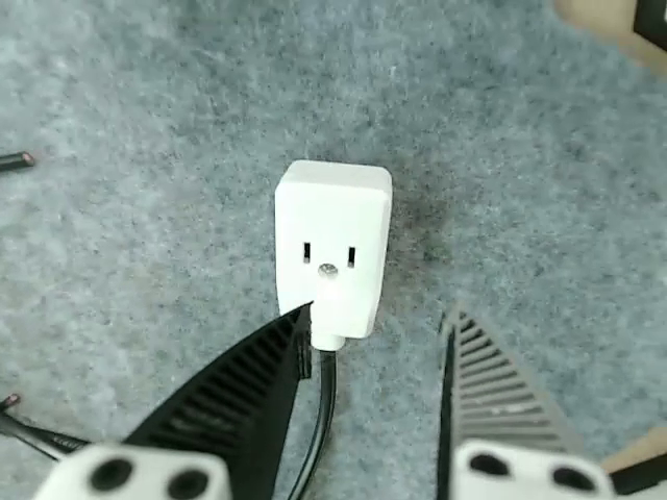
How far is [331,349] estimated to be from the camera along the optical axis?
0.465 feet

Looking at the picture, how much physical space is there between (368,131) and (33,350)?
0.143 m

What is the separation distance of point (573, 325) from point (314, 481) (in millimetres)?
110

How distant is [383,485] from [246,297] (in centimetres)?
9.0

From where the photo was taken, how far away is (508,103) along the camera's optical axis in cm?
12.7

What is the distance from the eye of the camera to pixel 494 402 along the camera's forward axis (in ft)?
0.290

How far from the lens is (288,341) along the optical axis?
4.43 inches

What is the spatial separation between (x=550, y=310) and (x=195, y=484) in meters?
0.117

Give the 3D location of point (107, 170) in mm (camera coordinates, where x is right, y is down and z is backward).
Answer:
(-69, -25, -145)

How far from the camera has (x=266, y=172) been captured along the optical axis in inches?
5.53

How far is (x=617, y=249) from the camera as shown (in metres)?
0.138

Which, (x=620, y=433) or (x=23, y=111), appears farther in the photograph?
(x=620, y=433)

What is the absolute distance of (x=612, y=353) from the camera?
0.493ft

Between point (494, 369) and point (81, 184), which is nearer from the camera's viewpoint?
point (494, 369)

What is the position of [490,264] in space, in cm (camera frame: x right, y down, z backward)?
(4.8, 0.4, -14.4)

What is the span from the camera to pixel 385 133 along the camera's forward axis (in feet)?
0.437

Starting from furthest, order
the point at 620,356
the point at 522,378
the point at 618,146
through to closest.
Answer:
the point at 620,356 → the point at 618,146 → the point at 522,378
